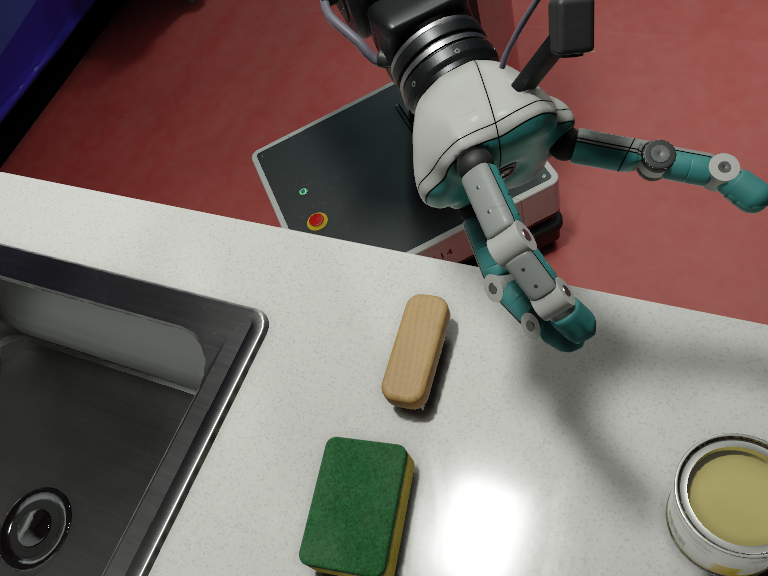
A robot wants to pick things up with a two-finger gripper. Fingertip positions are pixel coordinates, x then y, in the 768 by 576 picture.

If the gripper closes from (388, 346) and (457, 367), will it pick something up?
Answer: Yes

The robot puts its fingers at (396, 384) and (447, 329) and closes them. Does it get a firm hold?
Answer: No

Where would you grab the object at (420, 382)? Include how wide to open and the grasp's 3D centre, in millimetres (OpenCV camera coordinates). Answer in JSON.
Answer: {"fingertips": [[388, 354], [455, 365]], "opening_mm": 58, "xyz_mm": [31, 59, 594]}

